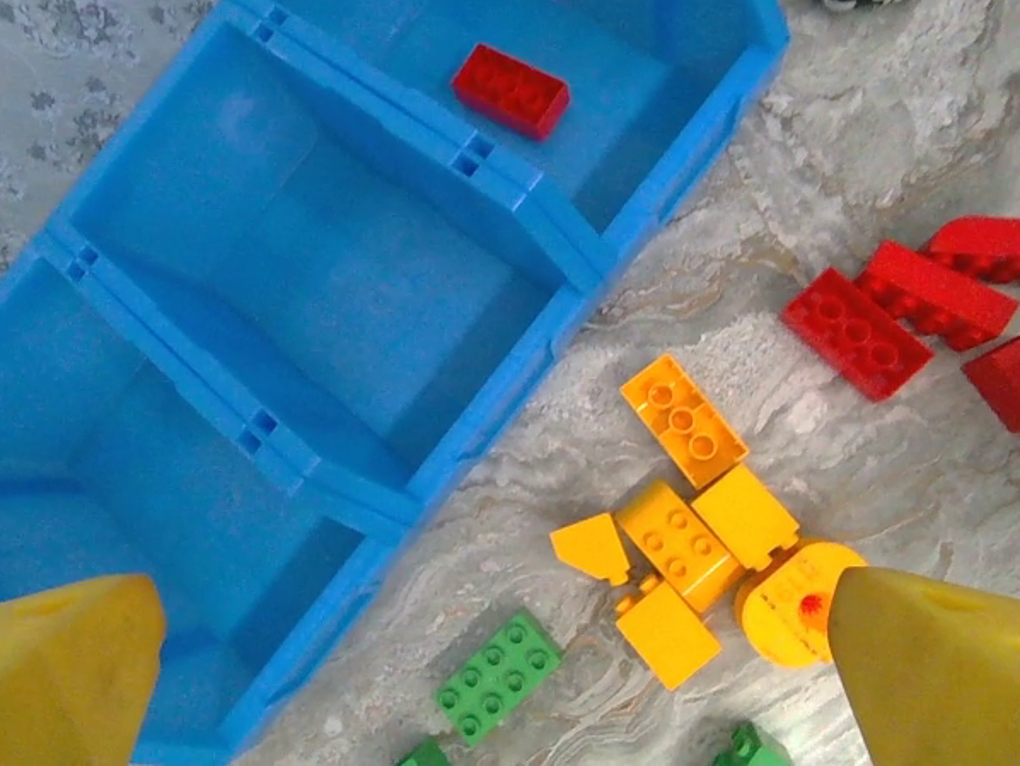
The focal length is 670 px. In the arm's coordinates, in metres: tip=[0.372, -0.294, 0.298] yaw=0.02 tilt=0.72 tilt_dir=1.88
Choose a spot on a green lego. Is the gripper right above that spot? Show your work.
Green lego: pixel (500, 679)
Spot straight below the gripper: (615, 547)
Gap right in the image ~ -0.060 m
Gap up in the image ~ -0.066 m
Image right, in the arm's axes = (cos(yaw), sin(yaw)) = (cos(0.02), sin(0.02)) = (1.000, 0.020)
Image up, in the arm's axes = (-sin(yaw), cos(yaw)) = (-0.020, 1.000)
Move = gap right * image right + gap up * image up = -0.060 * (1.000, 0.020) + (-0.066) * (-0.020, 1.000) = (-0.059, -0.067) m
New position = tip + move = (0.372, -0.294) + (-0.059, -0.067) = (0.313, -0.361) m
Distance to move = sqrt((-0.059)**2 + (-0.067)**2) = 0.089 m
Lined up (within 0.02 m)? 0.089 >= 0.02, so no
